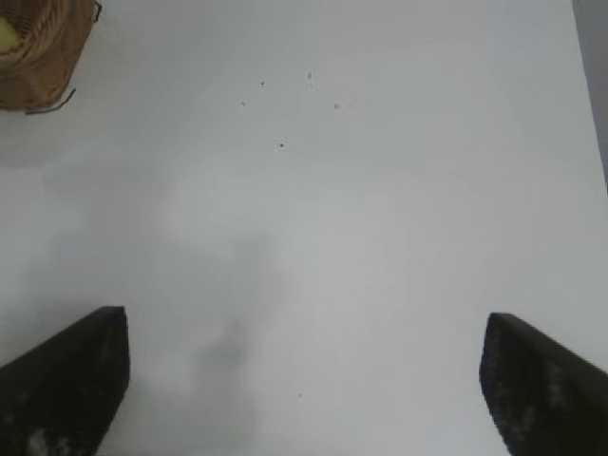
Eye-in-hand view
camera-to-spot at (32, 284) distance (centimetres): 35.7
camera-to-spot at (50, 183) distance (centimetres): 39.9
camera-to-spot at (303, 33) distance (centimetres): 48.9
